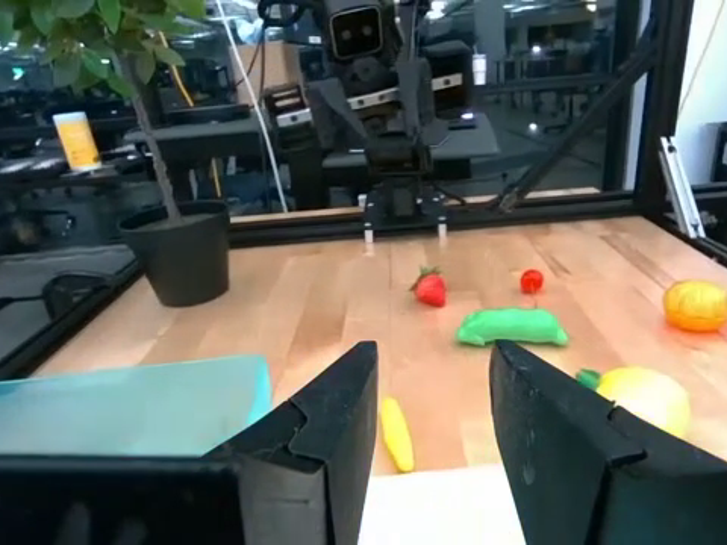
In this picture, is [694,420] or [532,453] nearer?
[532,453]

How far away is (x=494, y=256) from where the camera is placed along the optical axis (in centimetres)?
62.9

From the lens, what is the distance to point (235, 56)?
1123 mm

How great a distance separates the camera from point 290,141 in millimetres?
451

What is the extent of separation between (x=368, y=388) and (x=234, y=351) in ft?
1.35

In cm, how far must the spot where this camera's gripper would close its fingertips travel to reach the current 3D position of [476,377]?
30.1

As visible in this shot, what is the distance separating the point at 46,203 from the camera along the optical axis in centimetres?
348.0

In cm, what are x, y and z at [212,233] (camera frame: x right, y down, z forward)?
(-16.9, -4.3, 56.3)

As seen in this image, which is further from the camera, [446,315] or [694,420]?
[446,315]

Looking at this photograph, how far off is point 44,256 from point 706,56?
189.11 inches

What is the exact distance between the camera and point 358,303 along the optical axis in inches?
21.33

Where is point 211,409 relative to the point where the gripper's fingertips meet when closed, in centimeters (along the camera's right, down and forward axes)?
(-11.7, 7.1, 22.1)

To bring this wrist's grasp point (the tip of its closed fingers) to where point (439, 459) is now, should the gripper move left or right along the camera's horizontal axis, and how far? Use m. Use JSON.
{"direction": "right", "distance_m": 0.033}

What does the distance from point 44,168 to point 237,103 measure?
1302mm

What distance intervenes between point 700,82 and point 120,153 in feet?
11.96

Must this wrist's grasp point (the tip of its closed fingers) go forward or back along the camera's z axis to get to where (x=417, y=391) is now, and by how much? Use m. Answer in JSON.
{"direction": "forward", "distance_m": 0.276}

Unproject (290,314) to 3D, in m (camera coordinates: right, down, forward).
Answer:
(-0.078, 0.045, 0.536)

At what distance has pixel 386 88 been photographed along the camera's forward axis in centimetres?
43.9

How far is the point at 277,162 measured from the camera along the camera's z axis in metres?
1.07

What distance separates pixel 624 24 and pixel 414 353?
151.60 inches

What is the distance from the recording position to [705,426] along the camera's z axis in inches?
12.22

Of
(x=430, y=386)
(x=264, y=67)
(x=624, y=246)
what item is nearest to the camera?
(x=430, y=386)

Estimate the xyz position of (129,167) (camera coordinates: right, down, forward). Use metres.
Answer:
(-0.935, -0.422, 2.019)

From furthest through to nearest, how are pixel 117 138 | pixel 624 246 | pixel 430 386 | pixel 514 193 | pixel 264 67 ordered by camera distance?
1. pixel 117 138
2. pixel 264 67
3. pixel 514 193
4. pixel 624 246
5. pixel 430 386

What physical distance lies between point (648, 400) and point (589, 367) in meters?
0.10

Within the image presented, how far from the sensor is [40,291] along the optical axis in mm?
3082

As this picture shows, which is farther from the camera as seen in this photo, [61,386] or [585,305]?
[585,305]
